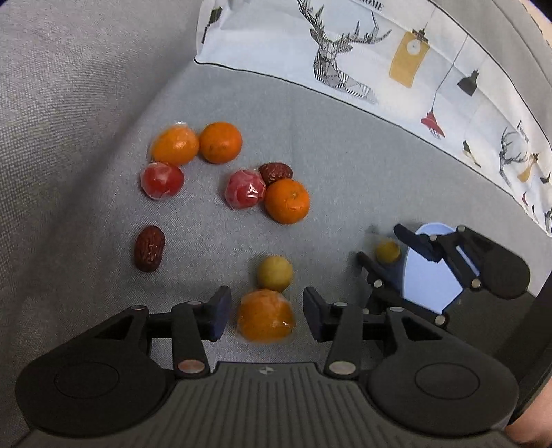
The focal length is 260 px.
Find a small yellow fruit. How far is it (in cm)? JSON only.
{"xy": [275, 273], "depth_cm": 19.1}
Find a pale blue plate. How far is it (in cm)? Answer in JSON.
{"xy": [427, 282], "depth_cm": 24.8}
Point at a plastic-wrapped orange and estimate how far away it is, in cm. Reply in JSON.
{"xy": [265, 316], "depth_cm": 14.5}
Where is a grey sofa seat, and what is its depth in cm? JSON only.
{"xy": [345, 172], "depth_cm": 27.5}
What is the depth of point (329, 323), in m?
0.094
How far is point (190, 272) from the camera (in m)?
0.187
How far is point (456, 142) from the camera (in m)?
0.411
